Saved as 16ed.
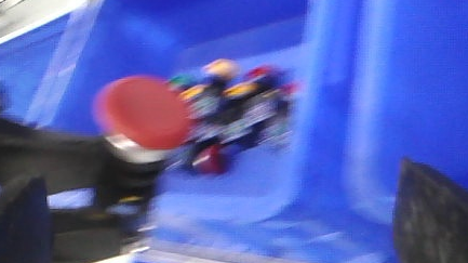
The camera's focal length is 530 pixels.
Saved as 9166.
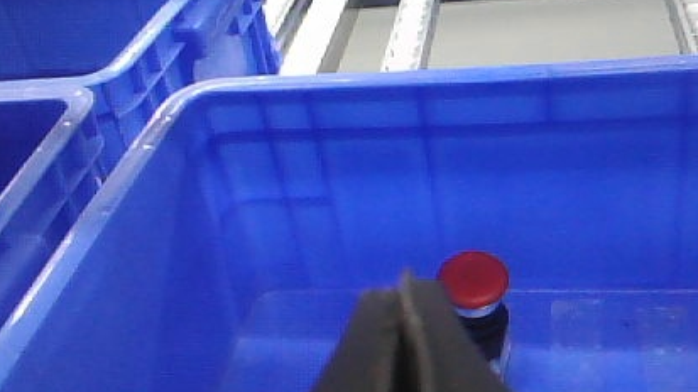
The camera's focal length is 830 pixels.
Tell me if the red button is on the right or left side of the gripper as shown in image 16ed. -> left
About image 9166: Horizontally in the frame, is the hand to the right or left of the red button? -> left
